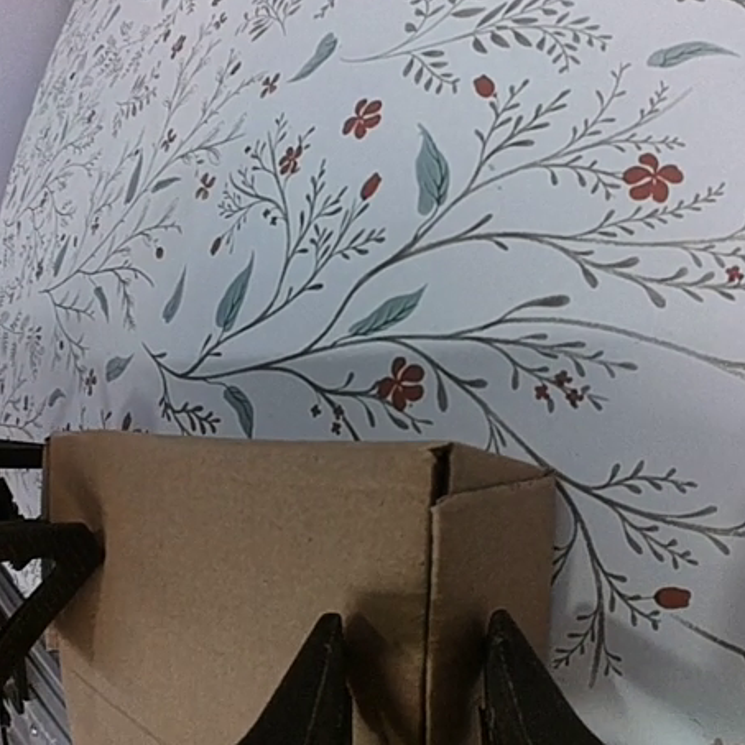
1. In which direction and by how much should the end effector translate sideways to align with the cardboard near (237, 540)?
Left: 0.037 metres
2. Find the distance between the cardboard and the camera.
0.110 metres
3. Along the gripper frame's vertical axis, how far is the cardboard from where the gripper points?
Up: 0.004 metres
